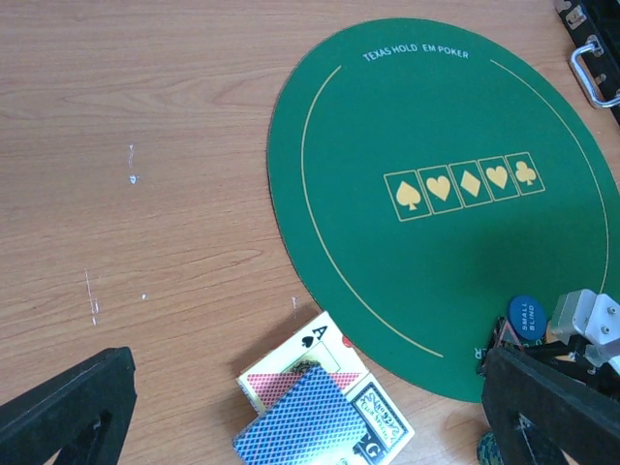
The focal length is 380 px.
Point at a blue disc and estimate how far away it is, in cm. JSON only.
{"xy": [526, 314], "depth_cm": 40.9}
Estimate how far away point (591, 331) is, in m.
0.276
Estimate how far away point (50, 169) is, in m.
0.321
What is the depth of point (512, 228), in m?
0.445
